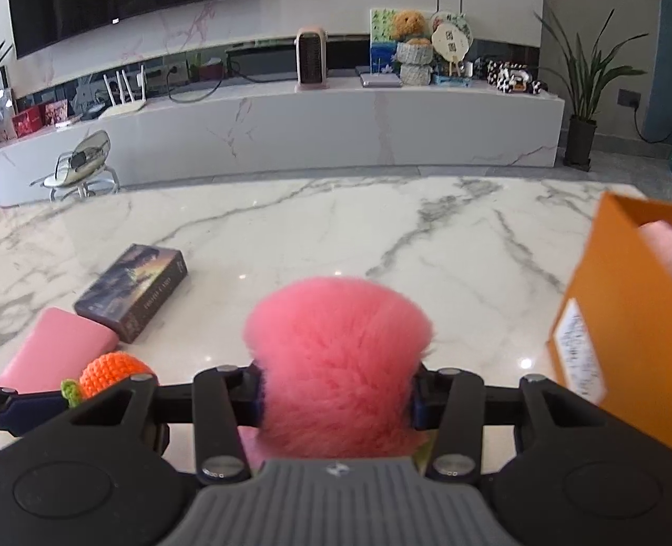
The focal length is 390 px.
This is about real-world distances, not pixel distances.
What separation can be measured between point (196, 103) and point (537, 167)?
1.388 metres

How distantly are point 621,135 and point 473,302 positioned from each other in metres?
2.115

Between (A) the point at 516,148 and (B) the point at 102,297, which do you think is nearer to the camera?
(B) the point at 102,297

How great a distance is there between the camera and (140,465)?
0.177 ft

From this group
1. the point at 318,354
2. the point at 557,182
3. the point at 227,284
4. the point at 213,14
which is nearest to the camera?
the point at 318,354

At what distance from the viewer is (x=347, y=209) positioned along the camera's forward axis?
396 mm

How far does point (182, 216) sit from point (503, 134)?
1.372 meters

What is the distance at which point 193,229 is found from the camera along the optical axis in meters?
0.380

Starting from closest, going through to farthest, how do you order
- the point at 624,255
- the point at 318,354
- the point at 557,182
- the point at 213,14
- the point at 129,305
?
the point at 318,354, the point at 624,255, the point at 129,305, the point at 557,182, the point at 213,14

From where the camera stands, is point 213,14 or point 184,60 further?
point 184,60

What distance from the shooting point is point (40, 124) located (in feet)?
4.773

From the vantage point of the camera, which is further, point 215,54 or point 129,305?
point 215,54

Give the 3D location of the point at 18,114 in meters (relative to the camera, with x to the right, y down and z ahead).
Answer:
(-1.601, -0.774, 1.375)

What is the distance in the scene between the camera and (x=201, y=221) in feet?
1.285

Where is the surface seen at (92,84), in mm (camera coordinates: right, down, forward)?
(-1127, -855, 1406)

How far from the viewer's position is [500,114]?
1336 mm

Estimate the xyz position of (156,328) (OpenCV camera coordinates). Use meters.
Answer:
(-0.134, 0.042, 0.271)

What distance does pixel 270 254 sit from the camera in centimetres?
34.1

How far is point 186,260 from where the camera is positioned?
33.9cm

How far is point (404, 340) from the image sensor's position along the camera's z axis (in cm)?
9.2

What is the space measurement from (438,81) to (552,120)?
50.1 cm

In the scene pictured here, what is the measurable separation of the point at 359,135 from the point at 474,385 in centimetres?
141.3

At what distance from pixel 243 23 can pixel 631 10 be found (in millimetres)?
1863
